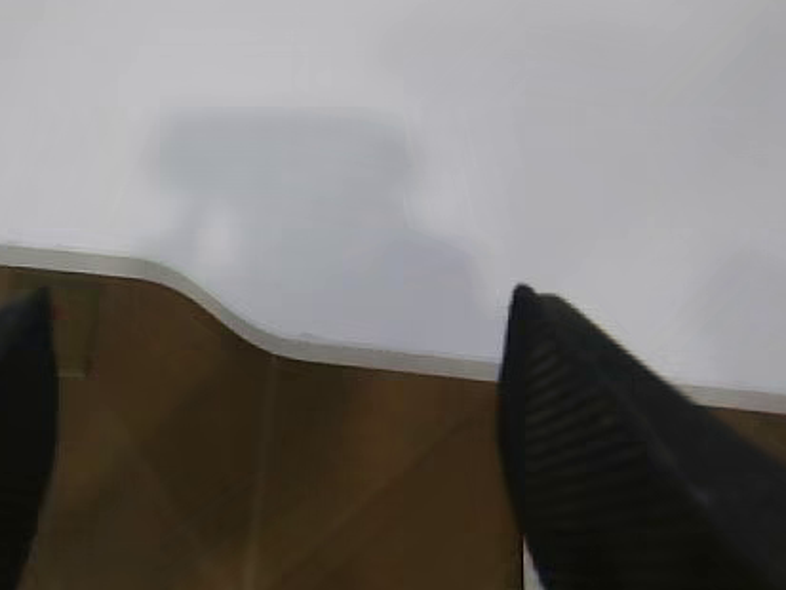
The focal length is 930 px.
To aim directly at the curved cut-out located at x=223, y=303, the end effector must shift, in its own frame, down.
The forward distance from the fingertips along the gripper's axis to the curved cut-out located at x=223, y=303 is 187 mm.
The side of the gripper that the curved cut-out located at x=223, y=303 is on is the left.
